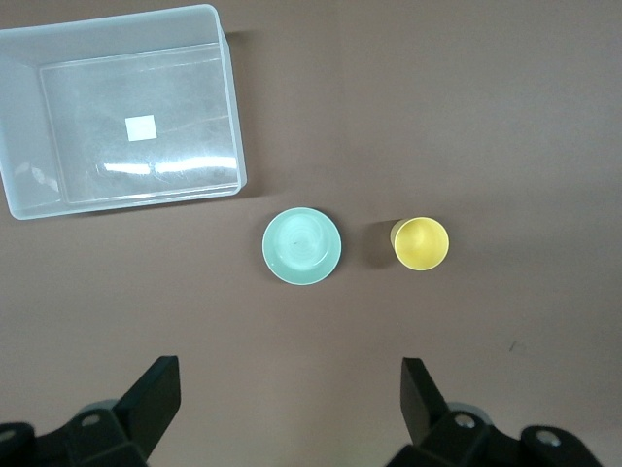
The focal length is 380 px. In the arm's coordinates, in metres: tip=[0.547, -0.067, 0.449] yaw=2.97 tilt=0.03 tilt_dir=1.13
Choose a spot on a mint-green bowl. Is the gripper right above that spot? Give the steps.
Mint-green bowl: pixel (301, 237)
Spot straight below the gripper: (309, 245)
Offset right in the picture ≈ -0.013 m
Offset up in the picture ≈ 0.012 m
Picture right, in the arm's axes = (cos(yaw), sin(yaw)) = (cos(2.97), sin(2.97)) = (-0.985, 0.171)
Picture up, in the arm's axes = (-sin(yaw), cos(yaw)) = (-0.171, -0.985)
Move = offset right × picture right + offset up × picture up = -0.013 × (-0.985, 0.171) + 0.012 × (-0.171, -0.985) = (0.011, -0.014) m
New position = tip + move = (0.547, -0.067) + (0.011, -0.014) = (0.558, -0.081) m
Distance to move = √(0.011² + (-0.014)²) = 0.018 m
Lined up (within 0.02 m)? 0.018 < 0.02, so yes
